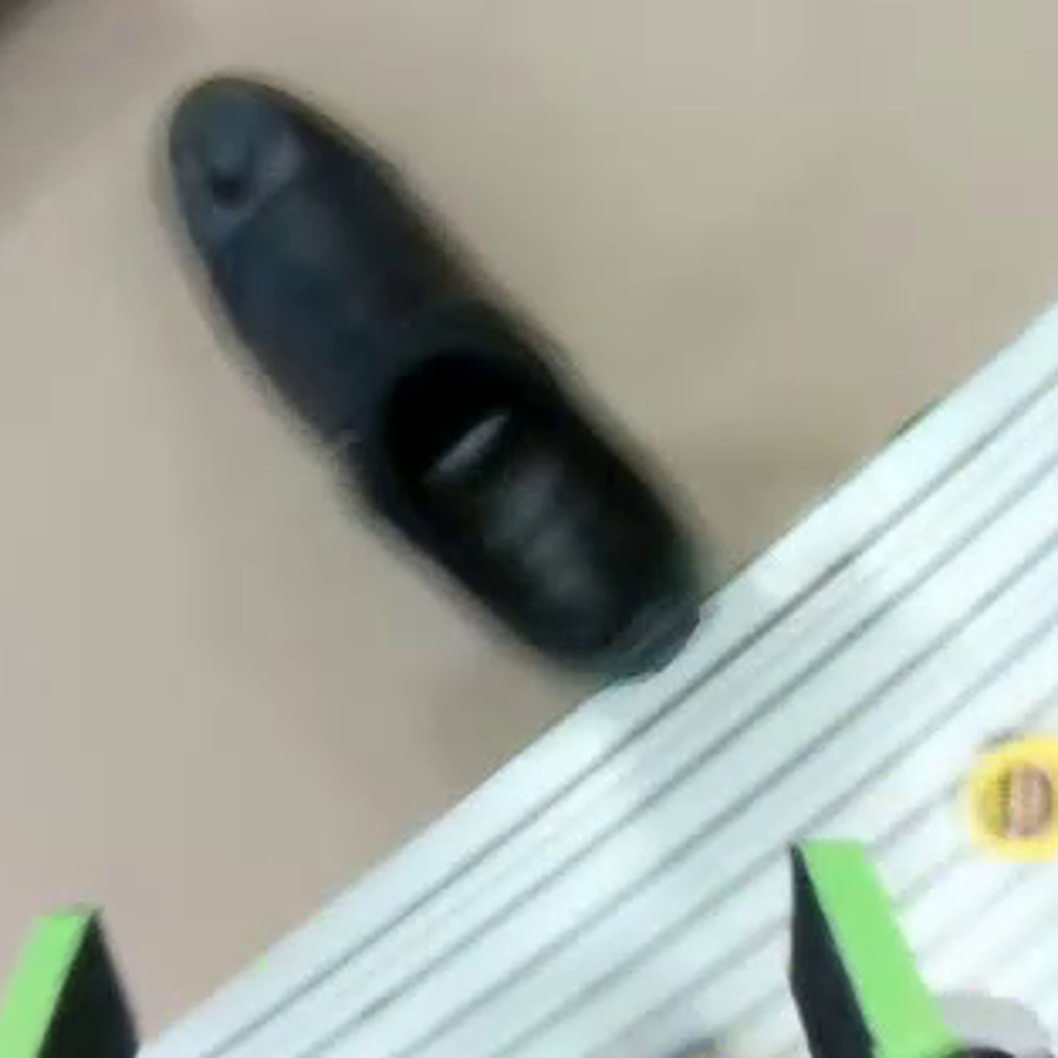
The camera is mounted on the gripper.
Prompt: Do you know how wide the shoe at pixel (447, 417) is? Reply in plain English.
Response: 6.8 centimeters wide.

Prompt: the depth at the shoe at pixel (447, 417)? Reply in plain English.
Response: Approximately 39.6 centimeters.

